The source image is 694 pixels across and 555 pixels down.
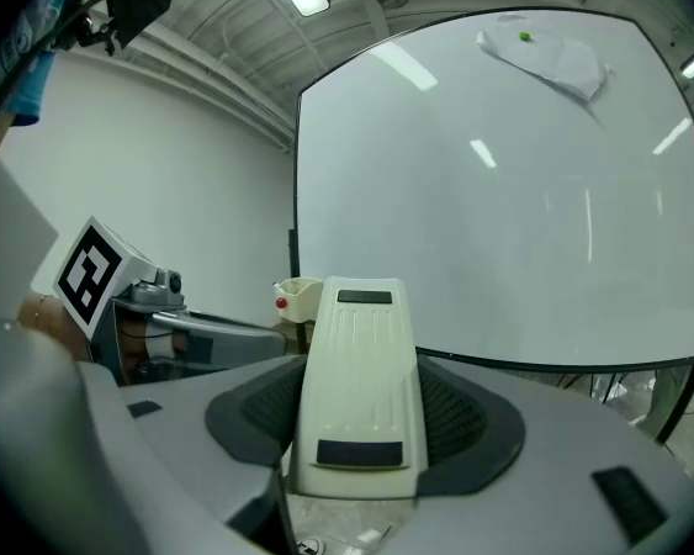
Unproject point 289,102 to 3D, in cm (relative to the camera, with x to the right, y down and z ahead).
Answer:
(-71.7, -200.0, 161.8)

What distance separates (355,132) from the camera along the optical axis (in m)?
0.430

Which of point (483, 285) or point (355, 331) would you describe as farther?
point (483, 285)

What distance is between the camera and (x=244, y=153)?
1703 mm

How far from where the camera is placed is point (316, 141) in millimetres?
523

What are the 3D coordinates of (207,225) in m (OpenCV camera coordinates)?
(-1.274, -0.453, 1.462)

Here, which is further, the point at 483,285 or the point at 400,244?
the point at 400,244

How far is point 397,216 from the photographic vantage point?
1.305 ft

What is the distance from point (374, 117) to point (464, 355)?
619 millimetres

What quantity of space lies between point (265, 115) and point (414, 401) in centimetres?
246.8

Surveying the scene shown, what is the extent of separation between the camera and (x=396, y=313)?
100 millimetres

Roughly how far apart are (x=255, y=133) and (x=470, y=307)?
2665mm

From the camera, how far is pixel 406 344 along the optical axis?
0.089 meters

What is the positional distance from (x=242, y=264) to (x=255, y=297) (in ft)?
1.313

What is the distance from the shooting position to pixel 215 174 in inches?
57.06

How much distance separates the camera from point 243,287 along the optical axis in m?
1.845

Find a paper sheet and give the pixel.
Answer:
[546,59]

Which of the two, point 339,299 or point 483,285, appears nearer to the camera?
point 339,299
